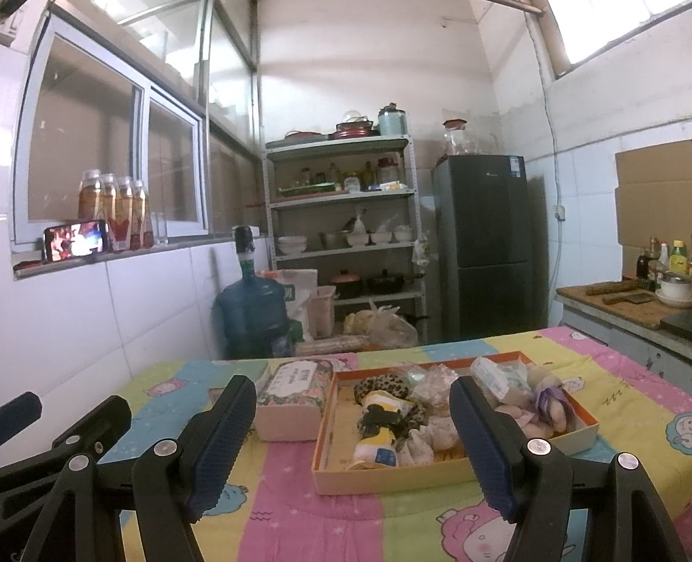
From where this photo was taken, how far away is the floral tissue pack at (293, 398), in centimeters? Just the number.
36.6
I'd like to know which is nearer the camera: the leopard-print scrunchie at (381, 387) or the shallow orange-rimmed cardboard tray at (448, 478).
shallow orange-rimmed cardboard tray
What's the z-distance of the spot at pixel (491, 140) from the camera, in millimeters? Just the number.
2400
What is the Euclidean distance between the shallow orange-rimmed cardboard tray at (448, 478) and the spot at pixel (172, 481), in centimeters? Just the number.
27.1
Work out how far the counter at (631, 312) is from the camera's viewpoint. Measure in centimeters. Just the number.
77.0
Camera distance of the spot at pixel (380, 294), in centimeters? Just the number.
220.9
